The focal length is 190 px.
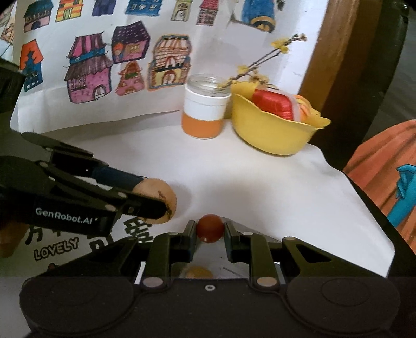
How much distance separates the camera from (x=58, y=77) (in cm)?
19.3

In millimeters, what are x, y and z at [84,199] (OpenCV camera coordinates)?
(-69, 11, 90)

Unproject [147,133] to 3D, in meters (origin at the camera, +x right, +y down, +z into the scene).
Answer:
(-0.118, -0.087, 0.344)

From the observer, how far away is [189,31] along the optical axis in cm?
26.0

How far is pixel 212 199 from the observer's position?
0.870 ft

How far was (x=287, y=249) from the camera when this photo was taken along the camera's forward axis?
7.8 centimetres

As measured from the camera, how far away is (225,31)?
29.0cm

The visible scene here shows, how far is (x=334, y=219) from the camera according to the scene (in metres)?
0.28

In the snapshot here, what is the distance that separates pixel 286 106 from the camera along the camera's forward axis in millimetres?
295

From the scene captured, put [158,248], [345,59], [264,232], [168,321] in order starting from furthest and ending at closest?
[345,59], [264,232], [158,248], [168,321]

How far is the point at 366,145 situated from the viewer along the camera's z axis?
1.558 feet

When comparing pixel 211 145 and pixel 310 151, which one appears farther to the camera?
pixel 310 151

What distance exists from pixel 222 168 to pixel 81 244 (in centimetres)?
23.7

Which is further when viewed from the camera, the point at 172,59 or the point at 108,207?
the point at 172,59

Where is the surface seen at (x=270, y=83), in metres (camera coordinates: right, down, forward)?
(0.160, -0.256, 0.453)

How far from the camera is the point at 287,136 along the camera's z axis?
31.2 centimetres

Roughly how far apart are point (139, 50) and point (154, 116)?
13.8 centimetres

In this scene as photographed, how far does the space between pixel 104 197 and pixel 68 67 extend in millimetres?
241

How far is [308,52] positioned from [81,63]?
0.49m

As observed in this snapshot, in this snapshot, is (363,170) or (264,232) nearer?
(264,232)

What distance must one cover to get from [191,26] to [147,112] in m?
0.18

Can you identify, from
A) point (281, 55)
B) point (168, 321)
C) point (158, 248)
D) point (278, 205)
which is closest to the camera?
point (168, 321)

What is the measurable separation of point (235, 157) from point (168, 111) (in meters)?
0.16
